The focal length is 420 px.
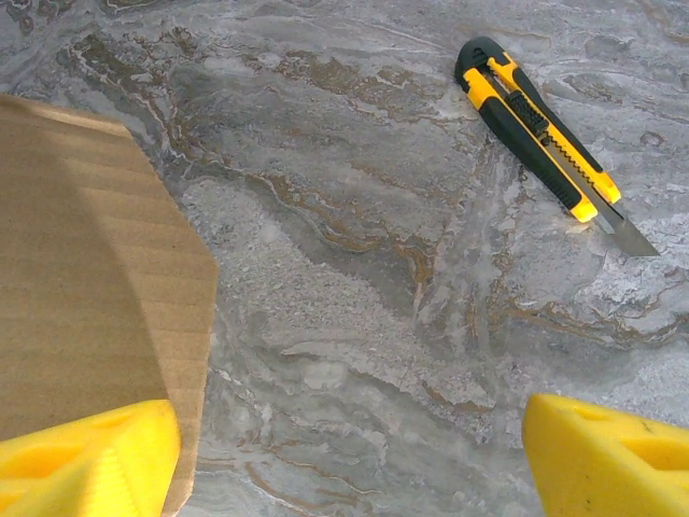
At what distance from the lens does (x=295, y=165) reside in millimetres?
278

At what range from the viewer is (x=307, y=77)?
299 mm

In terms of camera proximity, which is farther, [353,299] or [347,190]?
[347,190]

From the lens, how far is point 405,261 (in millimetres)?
255

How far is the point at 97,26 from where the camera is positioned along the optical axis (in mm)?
320

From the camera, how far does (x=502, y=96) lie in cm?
27.4

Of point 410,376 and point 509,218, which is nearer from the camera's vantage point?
point 410,376

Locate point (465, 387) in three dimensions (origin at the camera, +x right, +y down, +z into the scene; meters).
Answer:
(0.066, 0.071, 0.231)

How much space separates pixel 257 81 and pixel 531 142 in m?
0.191

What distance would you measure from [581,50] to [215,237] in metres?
0.288

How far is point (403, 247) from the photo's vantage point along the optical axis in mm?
257

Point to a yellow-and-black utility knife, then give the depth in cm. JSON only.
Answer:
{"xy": [537, 129], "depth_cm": 26.0}

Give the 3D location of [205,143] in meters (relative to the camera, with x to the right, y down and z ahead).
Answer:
(-0.096, -0.078, 0.285)

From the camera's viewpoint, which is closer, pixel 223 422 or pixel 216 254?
pixel 223 422

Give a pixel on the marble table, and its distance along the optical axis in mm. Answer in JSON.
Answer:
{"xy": [354, 302], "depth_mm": 248}

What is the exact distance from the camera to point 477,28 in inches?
12.12

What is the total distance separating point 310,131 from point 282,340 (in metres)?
0.140

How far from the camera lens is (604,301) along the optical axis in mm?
243

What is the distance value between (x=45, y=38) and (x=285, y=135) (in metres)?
0.209
